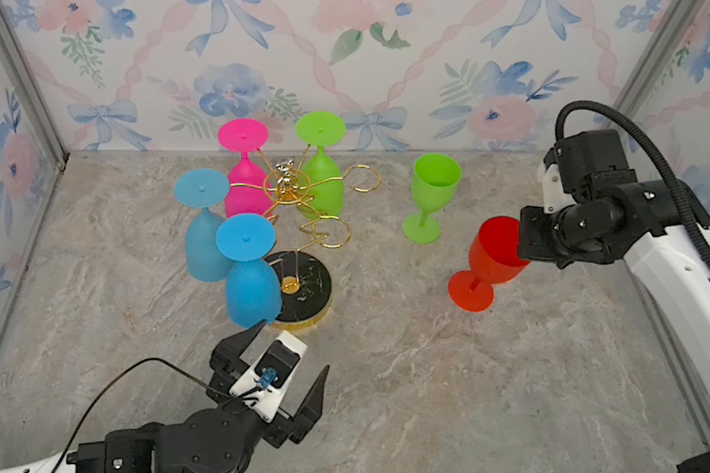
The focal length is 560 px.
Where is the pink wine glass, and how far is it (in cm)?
(250, 191), 77.2 cm
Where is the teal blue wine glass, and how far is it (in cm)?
(204, 189), 77.3 cm
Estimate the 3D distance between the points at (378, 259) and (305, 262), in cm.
13.9
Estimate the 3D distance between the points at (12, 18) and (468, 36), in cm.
83.1
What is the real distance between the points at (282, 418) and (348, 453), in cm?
32.2
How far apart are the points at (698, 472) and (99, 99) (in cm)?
110.7
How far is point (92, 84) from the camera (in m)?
1.129
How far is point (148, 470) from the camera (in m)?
0.526
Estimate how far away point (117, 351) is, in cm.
94.7
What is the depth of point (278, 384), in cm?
53.0
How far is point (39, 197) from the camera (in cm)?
120.8
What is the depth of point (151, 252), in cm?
107.1
